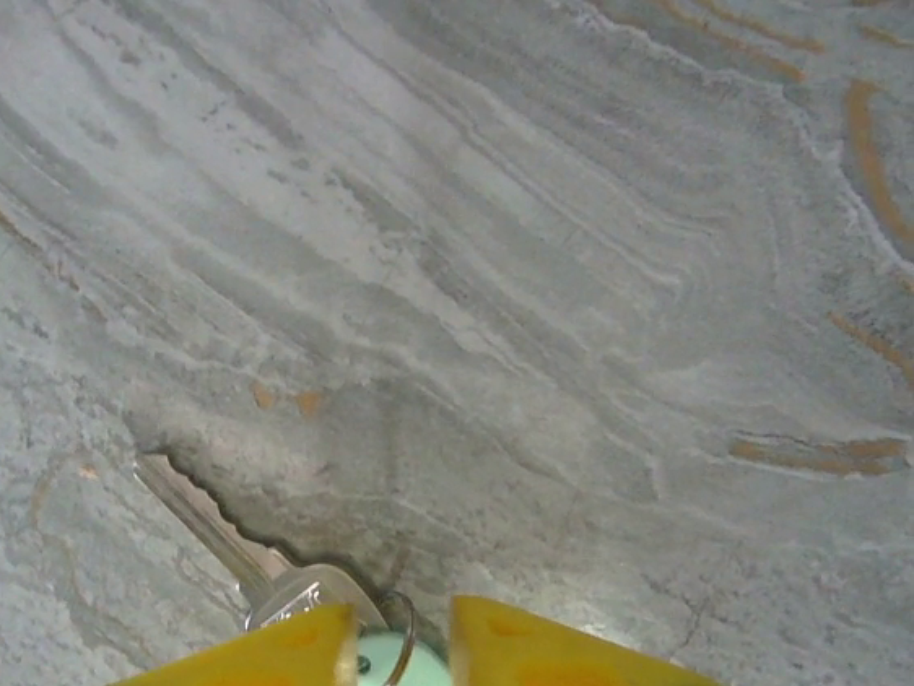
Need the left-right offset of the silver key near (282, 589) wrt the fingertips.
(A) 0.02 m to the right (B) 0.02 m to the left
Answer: (B)
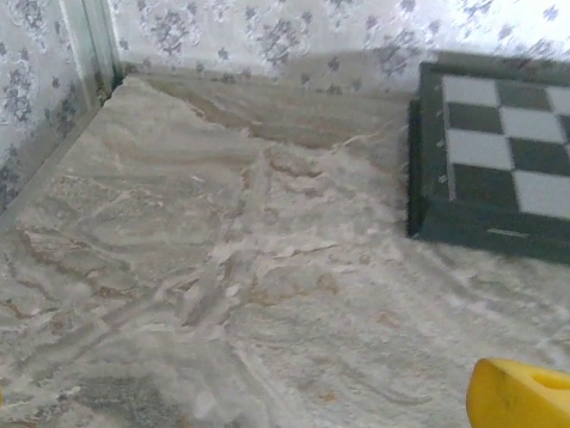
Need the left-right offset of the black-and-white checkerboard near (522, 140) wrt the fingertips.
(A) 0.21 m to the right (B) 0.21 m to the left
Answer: (A)
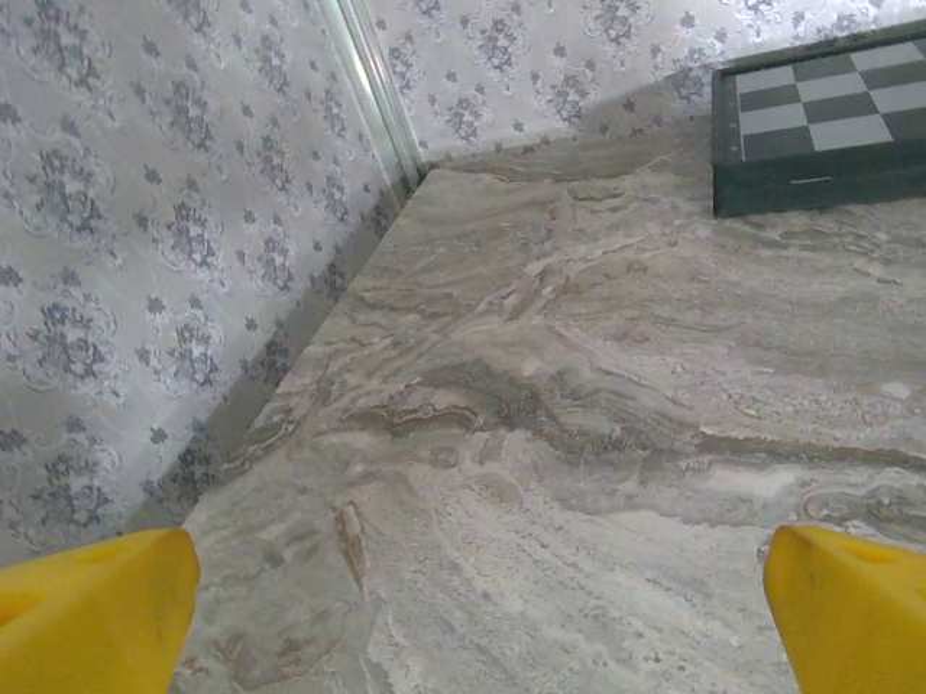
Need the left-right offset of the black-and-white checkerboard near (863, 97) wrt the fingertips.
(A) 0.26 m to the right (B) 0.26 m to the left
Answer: (A)
